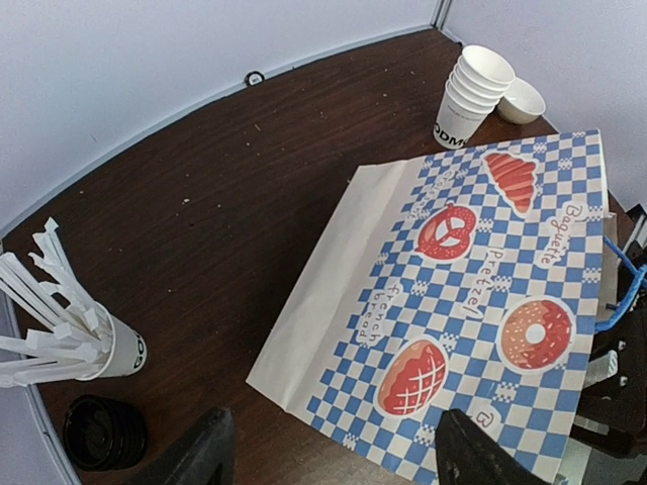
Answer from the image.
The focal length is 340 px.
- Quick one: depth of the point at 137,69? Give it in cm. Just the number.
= 44.1
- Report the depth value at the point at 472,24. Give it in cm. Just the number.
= 70.7
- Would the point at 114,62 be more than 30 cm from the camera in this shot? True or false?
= True
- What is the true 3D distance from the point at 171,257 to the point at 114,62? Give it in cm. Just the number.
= 32.9
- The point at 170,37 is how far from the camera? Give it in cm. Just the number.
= 43.5
